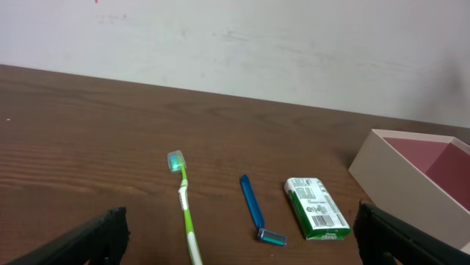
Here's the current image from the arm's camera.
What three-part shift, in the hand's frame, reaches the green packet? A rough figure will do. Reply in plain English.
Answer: You'd move 10 centimetres right, 15 centimetres down and 15 centimetres forward.
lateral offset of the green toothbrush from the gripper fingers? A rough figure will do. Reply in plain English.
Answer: 9 centimetres left, more or less.
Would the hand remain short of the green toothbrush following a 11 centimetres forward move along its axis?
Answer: yes
